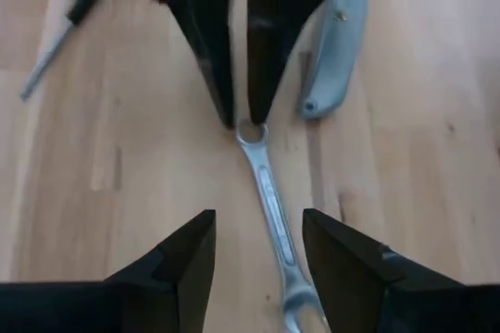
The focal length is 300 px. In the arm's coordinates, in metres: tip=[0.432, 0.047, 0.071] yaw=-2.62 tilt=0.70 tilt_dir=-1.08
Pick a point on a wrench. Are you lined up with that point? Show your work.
Wrench: pixel (300, 296)
Going straight down, the gripper lands at: (246, 239)
Error right in the picture ≈ 0.030 m
Error up in the picture ≈ -0.031 m
Picture right, in the arm's axes = (cos(yaw), sin(yaw)) = (cos(-2.62), sin(-2.62)) = (-0.867, -0.498)
Picture up, in the arm's axes = (-sin(yaw), cos(yaw)) = (0.498, -0.867)
Move = error right × picture right + error up × picture up = 0.030 × (-0.867, -0.498) + (-0.031) × (0.498, -0.867) = (-0.041, 0.012) m
New position = tip + move = (0.432, 0.047) + (-0.041, 0.012) = (0.391, 0.059) m
Distance to move = √((-0.041)² + 0.012²) = 0.043 m
Lined up (within 0.02 m)? 0.043 ≥ 0.02, so no
